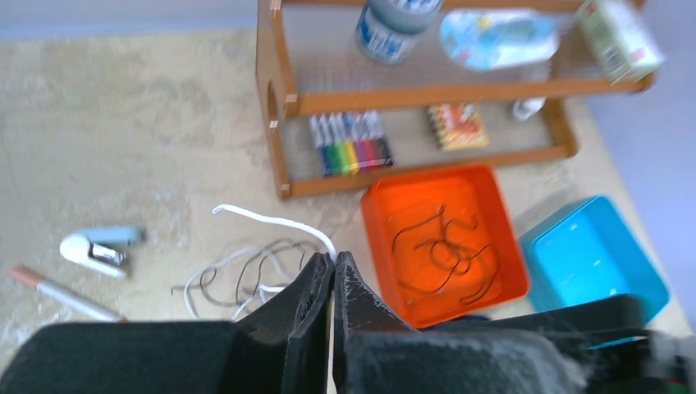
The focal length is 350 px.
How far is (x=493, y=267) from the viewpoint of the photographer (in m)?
0.512

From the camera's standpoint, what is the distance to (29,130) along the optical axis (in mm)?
399

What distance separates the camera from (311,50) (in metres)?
0.351

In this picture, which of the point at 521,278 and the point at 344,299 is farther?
the point at 521,278

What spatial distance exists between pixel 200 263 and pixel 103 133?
19.7cm

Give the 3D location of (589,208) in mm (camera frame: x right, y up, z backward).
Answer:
(382, -13, -565)

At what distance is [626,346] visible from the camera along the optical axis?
0.669 feet

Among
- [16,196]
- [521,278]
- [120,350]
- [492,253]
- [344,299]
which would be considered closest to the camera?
[120,350]

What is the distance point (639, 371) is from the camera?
189 mm

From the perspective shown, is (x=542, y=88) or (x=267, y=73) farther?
(x=542, y=88)

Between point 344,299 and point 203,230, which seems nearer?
point 344,299

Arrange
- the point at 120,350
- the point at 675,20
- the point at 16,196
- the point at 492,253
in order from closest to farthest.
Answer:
the point at 120,350 < the point at 16,196 < the point at 492,253 < the point at 675,20

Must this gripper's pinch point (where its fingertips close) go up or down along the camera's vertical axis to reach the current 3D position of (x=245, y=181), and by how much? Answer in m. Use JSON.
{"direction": "up", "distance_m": 0.049}

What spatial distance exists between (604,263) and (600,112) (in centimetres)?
30.0

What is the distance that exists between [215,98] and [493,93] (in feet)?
1.145

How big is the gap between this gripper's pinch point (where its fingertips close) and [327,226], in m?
0.317

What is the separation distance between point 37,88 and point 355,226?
41.7cm

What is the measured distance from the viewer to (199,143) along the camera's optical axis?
1.468 ft

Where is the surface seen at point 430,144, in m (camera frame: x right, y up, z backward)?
(0.116, 0.084, -0.532)

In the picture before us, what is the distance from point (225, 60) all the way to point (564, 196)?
1.888 ft

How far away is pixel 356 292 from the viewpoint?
0.096 metres

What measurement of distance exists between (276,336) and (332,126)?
0.422 meters

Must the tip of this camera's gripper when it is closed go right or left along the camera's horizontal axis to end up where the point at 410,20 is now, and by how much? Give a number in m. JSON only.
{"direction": "right", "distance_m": 0.059}

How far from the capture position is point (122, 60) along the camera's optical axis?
44.9cm

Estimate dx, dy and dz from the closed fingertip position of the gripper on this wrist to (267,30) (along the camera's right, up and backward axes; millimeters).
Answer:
(-74, 188, -190)

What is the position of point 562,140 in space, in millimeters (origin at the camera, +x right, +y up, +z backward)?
(354, 101, -592)

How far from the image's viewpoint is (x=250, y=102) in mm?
482
